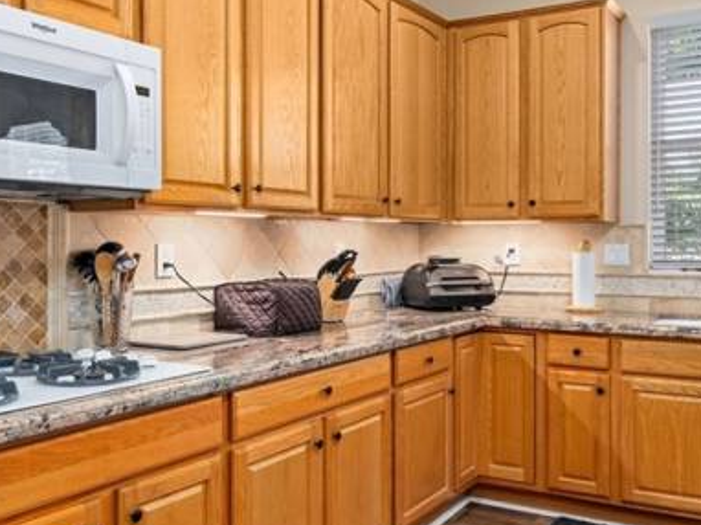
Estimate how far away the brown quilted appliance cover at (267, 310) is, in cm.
290.4
